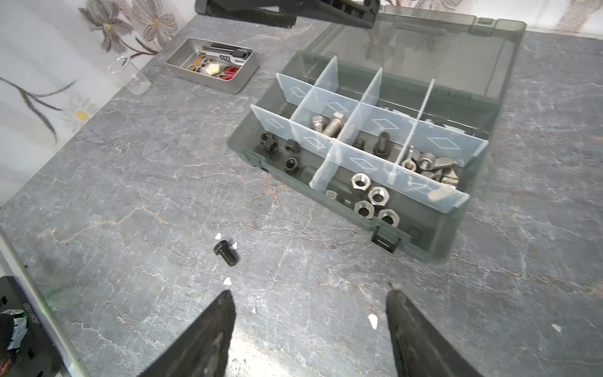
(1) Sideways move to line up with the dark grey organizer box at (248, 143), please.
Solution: It's 94 mm left.
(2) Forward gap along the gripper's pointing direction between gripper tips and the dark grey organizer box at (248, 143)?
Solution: Roughly 262 mm ahead of the tips.
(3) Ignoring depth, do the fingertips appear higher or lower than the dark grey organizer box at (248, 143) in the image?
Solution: In the image, the fingertips appear lower than the dark grey organizer box at (248, 143).
